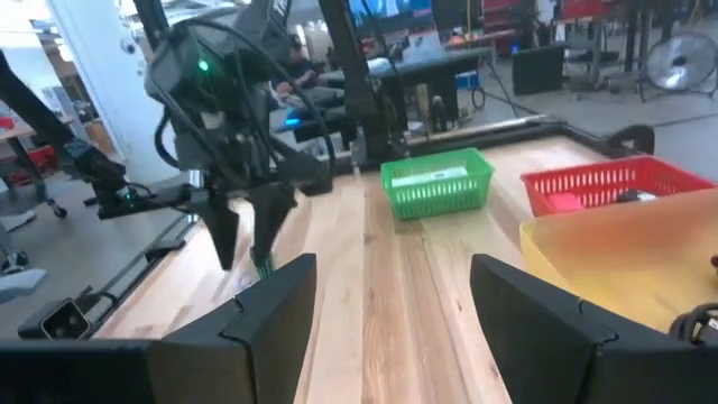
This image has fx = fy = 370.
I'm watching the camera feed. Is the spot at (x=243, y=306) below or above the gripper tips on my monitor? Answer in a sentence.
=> The spot at (x=243, y=306) appears below the gripper tips in the 2D image.
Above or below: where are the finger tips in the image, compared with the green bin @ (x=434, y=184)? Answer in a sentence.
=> In the image, the finger tips are below the green bin @ (x=434, y=184).
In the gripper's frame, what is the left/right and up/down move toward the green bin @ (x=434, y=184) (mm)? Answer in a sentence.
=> To center the green bin @ (x=434, y=184) on the tool axis, the gripper moves 89 millimetres right and 92 millimetres down.
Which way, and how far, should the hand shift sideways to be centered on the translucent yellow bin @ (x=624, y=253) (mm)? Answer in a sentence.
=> The TCP must translate sideways to align with the translucent yellow bin @ (x=624, y=253), by 238 millimetres right.
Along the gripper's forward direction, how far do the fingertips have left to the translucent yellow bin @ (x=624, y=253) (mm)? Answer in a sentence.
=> Along where the gripper points, the separation between its tips and the translucent yellow bin @ (x=624, y=253) is 208 millimetres.
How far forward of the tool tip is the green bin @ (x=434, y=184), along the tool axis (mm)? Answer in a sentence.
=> Moving straight along its axis, the tool tip reaches the level of the green bin @ (x=434, y=184) after 376 millimetres.
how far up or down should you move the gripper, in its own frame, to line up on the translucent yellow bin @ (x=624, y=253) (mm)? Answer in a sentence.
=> The gripper's vertical error to the translucent yellow bin @ (x=624, y=253), expressed in its own frame, is 107 millimetres down.
